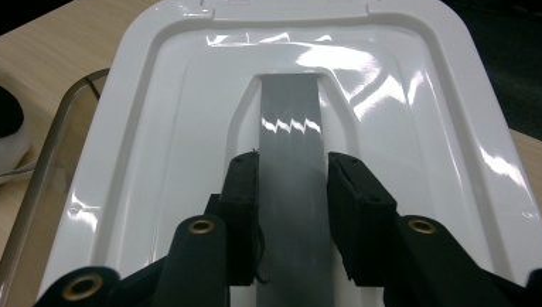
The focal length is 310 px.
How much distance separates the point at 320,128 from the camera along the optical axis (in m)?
0.133

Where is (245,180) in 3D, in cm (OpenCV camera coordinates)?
(-0.7, 0.8, 8.7)

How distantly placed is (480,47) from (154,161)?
6.221ft

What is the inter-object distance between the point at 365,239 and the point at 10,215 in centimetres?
36.8

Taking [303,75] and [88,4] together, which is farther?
[88,4]

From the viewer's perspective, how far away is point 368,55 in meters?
0.171

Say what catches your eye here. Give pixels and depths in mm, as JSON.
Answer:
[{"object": "grey handle strip", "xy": [289, 200], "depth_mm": 110}, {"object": "white lid", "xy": [321, 79], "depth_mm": 165}]

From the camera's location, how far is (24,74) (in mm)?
422

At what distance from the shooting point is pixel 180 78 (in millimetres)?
175

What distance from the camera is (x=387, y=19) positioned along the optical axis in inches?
7.06

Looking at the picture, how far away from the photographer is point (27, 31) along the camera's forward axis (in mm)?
477

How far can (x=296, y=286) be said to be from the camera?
0.298 ft

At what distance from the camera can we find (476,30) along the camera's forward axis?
166.2cm

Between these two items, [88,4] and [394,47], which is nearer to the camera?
[394,47]

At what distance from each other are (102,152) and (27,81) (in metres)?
0.390

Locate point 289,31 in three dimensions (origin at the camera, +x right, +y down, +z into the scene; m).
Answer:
(0.011, -0.072, 0.184)

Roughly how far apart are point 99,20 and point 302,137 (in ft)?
1.720
